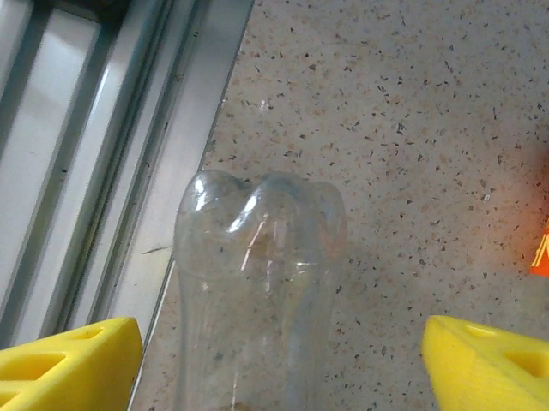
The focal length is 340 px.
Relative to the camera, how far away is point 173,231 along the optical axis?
0.509ft

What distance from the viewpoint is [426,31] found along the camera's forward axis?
171mm

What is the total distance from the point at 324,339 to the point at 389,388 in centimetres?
4.1

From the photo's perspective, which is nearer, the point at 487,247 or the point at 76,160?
the point at 76,160

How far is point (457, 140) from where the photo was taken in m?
0.171

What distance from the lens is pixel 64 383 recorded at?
62mm

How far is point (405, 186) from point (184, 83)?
119 millimetres

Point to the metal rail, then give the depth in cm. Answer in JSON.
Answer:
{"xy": [87, 128], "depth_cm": 15.1}

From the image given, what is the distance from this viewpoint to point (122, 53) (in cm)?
15.6

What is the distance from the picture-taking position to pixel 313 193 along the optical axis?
16.0 centimetres

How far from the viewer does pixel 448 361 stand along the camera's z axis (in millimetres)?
81

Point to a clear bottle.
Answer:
[258, 283]

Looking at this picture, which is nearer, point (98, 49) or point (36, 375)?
point (36, 375)

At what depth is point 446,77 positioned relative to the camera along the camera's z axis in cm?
17.1

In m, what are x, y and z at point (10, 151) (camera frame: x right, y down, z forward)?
(-0.118, -0.025, 0.147)

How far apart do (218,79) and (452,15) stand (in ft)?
0.413

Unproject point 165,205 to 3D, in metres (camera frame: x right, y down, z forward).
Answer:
(-0.051, -0.002, 0.155)

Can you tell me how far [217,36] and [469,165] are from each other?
0.467 ft
